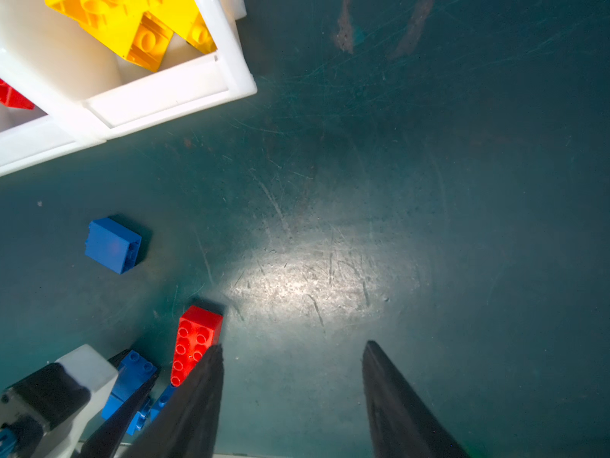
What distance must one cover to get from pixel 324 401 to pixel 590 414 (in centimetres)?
19.8

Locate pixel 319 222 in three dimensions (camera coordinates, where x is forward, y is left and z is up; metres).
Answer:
(0.201, -0.011, 0.005)

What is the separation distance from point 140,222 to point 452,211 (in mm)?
251

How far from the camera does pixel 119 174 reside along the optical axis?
208 mm

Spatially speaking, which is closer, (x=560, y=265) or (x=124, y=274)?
(x=560, y=265)

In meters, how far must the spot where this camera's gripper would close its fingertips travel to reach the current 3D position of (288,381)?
0.166

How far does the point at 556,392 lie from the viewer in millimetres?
215

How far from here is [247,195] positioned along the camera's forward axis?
20.2 centimetres

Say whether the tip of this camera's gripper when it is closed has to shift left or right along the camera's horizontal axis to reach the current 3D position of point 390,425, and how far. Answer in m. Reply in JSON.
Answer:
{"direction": "right", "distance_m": 0.028}

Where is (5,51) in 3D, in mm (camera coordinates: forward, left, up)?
(116, 155, 85)

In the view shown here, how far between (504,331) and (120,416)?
29.8cm

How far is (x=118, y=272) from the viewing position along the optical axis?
0.213 metres

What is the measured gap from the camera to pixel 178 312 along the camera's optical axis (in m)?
0.235

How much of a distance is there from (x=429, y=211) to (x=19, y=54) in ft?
0.856

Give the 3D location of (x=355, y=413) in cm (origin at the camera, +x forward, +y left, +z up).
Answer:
(24.1, -4.3, -15.2)

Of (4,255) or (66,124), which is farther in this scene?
(4,255)

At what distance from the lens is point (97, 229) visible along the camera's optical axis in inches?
8.12

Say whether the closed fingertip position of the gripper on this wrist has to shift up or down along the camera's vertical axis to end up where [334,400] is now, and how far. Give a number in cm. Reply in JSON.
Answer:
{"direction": "down", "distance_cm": 9.7}

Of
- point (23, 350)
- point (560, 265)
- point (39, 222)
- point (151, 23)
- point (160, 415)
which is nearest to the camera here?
point (160, 415)

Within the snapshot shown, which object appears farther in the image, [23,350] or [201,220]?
[23,350]

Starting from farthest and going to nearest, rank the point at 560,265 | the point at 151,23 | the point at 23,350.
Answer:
the point at 23,350 > the point at 560,265 > the point at 151,23

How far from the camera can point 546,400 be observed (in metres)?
0.218

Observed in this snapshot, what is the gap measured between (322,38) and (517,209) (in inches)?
6.76

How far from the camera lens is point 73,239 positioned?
0.229 meters

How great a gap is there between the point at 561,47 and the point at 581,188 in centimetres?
8.3

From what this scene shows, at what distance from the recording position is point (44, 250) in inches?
9.26

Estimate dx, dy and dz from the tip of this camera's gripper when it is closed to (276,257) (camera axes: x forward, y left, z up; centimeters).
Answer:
(11.5, 1.5, 2.4)
